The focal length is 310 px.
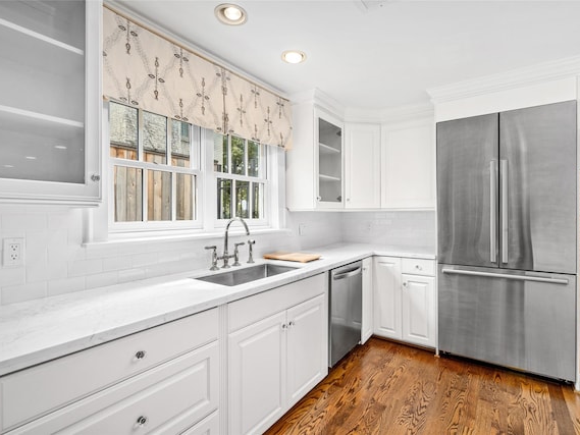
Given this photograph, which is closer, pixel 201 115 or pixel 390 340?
pixel 201 115

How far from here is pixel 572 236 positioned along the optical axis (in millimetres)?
2163

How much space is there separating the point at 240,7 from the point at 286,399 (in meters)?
2.29

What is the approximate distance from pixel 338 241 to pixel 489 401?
85.9 inches

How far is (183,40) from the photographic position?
1947mm

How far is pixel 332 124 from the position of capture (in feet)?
10.2

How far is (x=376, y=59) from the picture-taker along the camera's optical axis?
221 cm

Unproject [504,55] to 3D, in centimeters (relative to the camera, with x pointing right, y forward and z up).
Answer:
(151, 213, 114)

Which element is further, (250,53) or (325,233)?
(325,233)

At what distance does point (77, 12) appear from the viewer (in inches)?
50.0

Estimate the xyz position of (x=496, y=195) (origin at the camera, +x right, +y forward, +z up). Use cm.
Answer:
(165, 241, 18)

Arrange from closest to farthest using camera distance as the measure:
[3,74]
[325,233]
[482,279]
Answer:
[3,74], [482,279], [325,233]

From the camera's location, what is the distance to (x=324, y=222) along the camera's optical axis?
3598 millimetres

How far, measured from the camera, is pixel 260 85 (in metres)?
2.53

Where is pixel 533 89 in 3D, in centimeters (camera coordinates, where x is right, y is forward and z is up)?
(187, 231, 98)

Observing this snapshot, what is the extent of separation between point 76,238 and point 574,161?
10.5ft

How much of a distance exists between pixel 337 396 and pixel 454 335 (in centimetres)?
122

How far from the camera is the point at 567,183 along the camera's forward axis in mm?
2166

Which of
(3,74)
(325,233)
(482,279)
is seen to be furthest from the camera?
(325,233)

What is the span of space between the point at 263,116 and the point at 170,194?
1.01 m

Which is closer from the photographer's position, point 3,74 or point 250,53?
point 3,74

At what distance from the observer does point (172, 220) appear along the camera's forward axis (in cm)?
215

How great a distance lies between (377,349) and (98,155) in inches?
108
